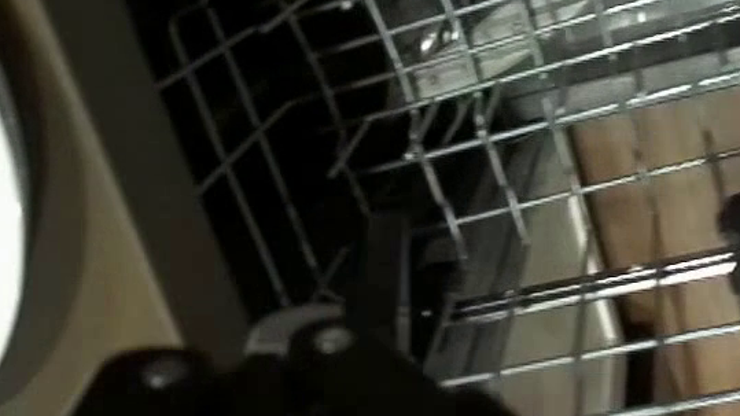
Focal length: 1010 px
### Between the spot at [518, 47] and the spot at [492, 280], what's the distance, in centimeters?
A string stretched from the spot at [518, 47] to the spot at [492, 280] would measure 14.4 centimeters.

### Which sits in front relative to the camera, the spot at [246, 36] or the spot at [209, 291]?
From the camera's viewpoint, the closer of the spot at [246, 36] and the spot at [209, 291] is the spot at [209, 291].

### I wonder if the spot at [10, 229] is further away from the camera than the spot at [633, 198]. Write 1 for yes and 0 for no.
0

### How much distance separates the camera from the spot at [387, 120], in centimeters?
Looking through the camera, the spot at [387, 120] is about 62.1 centimeters away.

